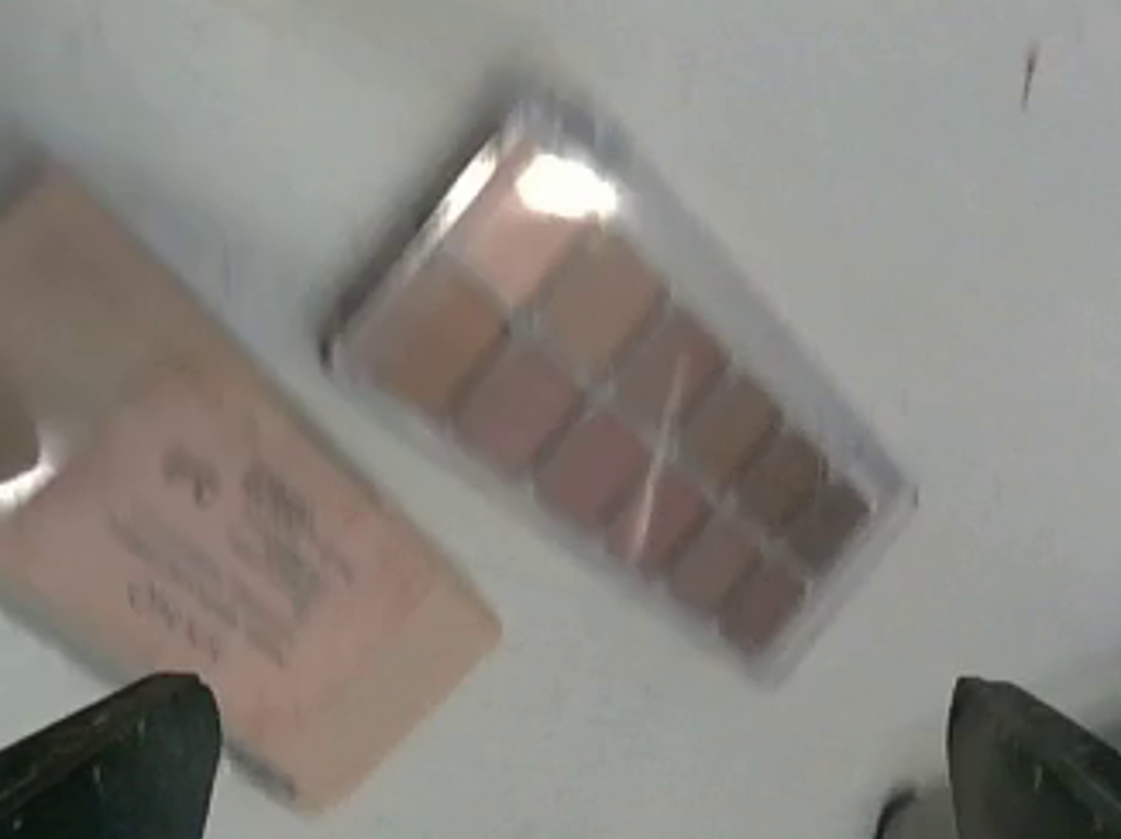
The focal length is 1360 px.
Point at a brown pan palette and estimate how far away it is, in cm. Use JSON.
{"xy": [562, 324], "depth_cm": 21.1}
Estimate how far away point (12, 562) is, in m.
0.171
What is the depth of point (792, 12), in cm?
21.4
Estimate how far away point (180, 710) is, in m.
0.139
